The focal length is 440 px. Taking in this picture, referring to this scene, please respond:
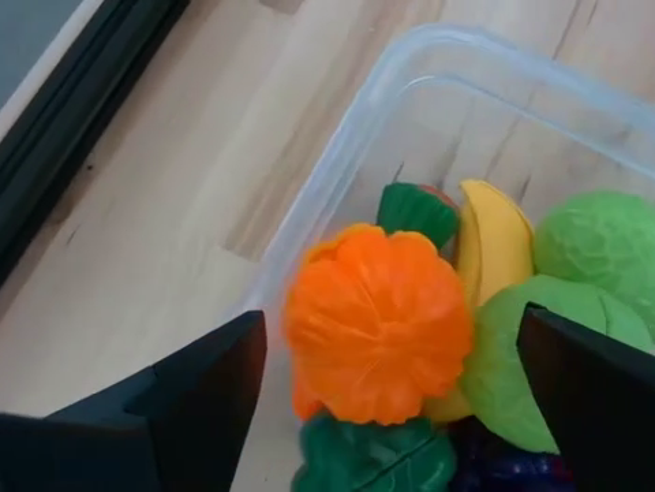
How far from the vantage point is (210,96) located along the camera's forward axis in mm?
206

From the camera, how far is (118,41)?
0.646ft

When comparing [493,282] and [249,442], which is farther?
[249,442]

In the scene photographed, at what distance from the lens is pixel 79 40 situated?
195 millimetres

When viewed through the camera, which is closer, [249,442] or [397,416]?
[397,416]

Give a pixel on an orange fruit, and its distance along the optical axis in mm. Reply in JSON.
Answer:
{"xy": [378, 325], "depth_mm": 107}

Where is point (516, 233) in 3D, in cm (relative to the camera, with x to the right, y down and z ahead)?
(6.7, -0.5, 15.4)

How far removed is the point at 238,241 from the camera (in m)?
0.190

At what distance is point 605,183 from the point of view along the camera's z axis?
0.649 feet

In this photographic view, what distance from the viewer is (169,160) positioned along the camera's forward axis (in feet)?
0.650

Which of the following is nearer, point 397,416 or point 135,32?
point 397,416

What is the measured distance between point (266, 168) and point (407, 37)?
0.096 meters

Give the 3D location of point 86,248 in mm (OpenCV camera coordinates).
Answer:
(-100, 1, 188)

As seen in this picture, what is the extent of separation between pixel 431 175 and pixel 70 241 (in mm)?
158

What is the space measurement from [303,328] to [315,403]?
3.9 cm

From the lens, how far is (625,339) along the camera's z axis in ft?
0.349

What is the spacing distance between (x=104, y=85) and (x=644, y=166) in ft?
0.814

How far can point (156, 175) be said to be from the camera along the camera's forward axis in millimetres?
197
